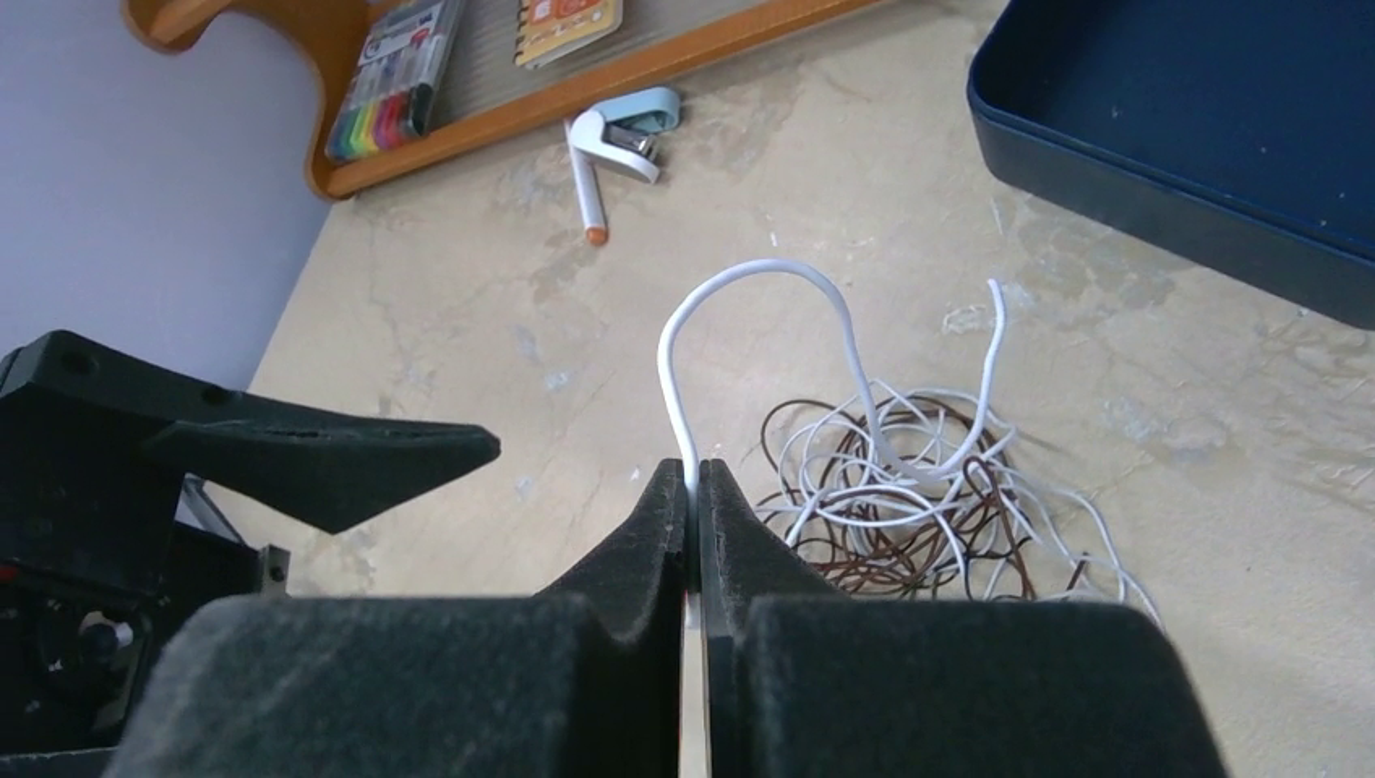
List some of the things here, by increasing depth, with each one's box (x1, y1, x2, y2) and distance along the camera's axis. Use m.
1. dark blue box: [968, 0, 1375, 329]; 0.286 m
2. brown cord: [757, 394, 1038, 600]; 0.316 m
3. white marker: [564, 120, 608, 246]; 0.451 m
4. colored marker set: [326, 0, 464, 164]; 0.526 m

